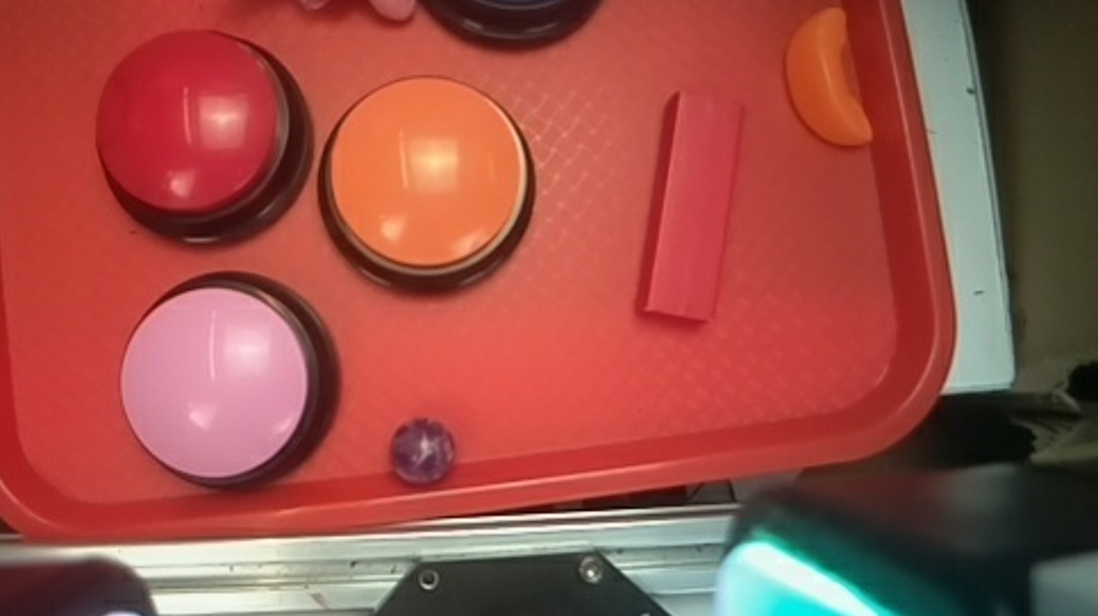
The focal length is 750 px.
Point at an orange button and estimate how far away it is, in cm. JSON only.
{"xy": [428, 178], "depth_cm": 28.1}
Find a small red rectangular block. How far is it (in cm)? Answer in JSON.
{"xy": [696, 207], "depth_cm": 29.4}
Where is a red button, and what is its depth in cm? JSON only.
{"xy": [198, 121], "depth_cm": 28.1}
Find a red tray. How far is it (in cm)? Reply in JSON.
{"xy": [32, 35], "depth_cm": 31.6}
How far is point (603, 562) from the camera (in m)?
0.268
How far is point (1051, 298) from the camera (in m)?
0.294
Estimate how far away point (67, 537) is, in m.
0.293
